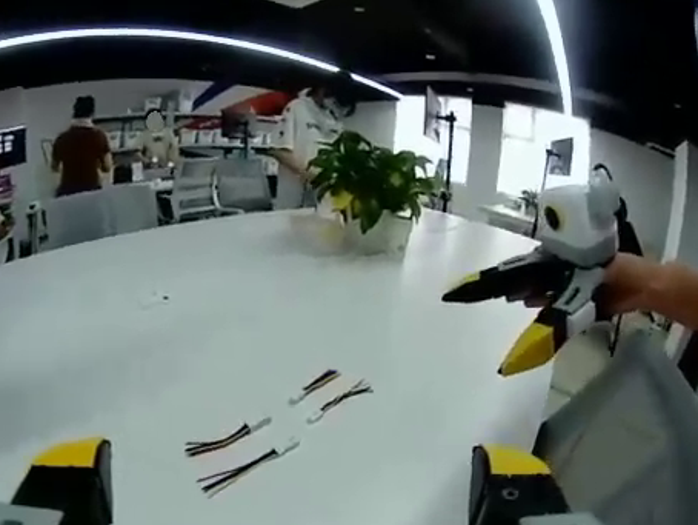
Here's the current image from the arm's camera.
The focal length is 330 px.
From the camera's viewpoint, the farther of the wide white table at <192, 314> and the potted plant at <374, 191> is the potted plant.
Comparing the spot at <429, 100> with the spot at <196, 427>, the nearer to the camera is the spot at <196, 427>.
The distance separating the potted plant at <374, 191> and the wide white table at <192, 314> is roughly 539 millimetres.
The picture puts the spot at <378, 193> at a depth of 824 millimetres.
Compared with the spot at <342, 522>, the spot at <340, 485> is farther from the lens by 36 millimetres.
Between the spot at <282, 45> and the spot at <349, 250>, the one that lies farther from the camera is the spot at <282, 45>.
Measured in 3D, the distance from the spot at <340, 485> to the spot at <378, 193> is 702 millimetres.
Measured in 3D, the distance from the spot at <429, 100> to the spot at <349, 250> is 1652 millimetres.
